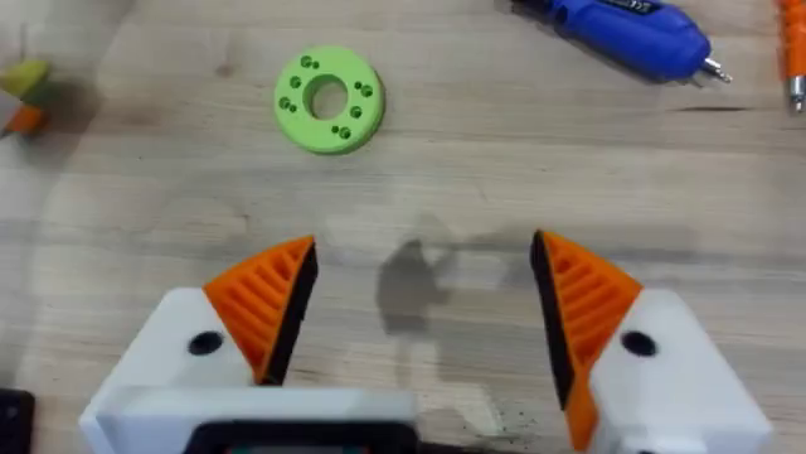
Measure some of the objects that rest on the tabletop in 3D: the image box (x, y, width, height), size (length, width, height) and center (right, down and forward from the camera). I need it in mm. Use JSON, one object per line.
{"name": "green plastic ring", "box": [273, 45, 111, 110], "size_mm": [91, 86, 21], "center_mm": [-60, -104, 386]}

